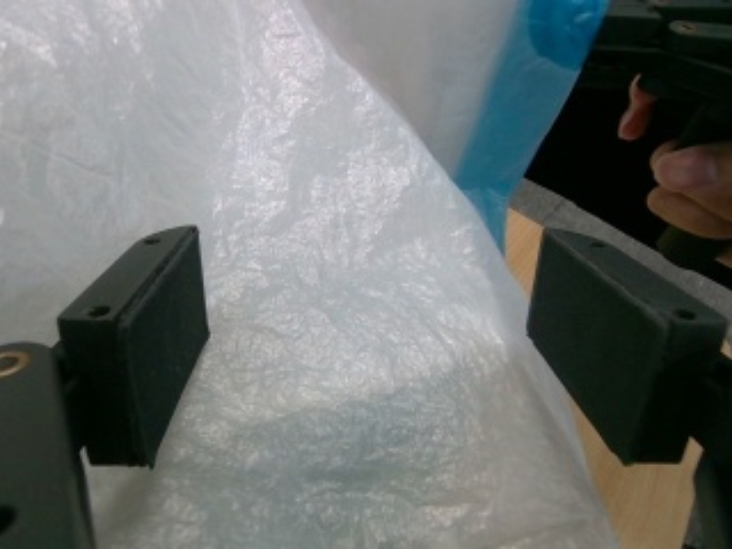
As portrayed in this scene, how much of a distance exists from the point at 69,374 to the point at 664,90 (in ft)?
0.602

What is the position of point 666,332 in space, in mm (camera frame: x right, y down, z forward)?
(40, 8, 69)

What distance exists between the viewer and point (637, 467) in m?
0.336

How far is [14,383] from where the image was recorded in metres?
0.062

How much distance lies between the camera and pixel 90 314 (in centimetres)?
7.0

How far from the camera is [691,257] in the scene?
0.748 feet

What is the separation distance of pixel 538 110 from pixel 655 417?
122 mm

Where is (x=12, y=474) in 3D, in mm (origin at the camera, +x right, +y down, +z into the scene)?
(-36, 21, 49)

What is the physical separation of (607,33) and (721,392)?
0.130m

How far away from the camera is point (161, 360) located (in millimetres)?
82

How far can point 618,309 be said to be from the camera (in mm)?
78

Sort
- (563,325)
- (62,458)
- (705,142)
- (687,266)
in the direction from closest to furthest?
1. (62,458)
2. (563,325)
3. (705,142)
4. (687,266)

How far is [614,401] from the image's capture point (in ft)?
0.260

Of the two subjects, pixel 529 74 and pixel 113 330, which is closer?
pixel 113 330

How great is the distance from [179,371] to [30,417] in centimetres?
3.6

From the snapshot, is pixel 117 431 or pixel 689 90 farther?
pixel 689 90

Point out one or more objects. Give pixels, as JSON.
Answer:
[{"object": "white bag", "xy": [314, 284]}]

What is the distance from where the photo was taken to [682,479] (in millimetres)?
337
